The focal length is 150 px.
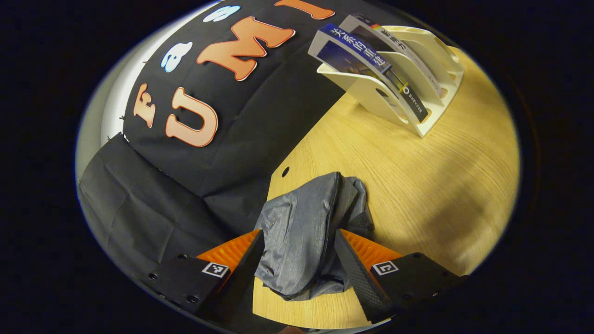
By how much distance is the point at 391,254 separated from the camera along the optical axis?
76 mm

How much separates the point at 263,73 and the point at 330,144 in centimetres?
45.1

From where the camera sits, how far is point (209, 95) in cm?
51.4

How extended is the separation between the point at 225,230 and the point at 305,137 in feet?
2.643

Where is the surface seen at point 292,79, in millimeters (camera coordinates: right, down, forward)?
(-15, -452, 538)

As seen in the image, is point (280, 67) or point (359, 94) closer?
point (359, 94)

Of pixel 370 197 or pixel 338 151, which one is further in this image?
pixel 338 151

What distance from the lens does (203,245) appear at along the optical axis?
628mm

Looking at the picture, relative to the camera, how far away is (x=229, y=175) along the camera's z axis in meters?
0.814

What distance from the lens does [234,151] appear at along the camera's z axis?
73.1 centimetres

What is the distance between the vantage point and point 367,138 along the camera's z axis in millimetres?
331

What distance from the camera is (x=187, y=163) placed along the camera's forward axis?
0.730 meters

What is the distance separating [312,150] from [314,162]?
0.086 m

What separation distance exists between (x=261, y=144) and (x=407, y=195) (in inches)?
26.56

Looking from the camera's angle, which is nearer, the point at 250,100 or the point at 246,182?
the point at 250,100

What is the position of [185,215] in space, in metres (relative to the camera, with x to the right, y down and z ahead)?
(-0.695, 0.319, 0.704)

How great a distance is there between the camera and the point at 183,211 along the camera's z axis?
71.0 centimetres
